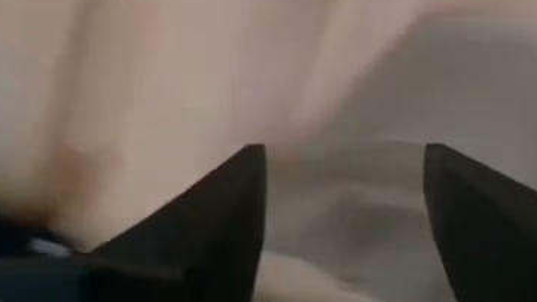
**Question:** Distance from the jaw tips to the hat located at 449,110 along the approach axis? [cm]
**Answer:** 19.1 centimetres or so.

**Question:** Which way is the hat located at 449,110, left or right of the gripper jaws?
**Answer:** The hat located at 449,110? right.

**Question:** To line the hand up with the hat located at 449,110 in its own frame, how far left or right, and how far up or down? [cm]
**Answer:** Go 8.3 centimetres to the right and 6.7 centimetres down.

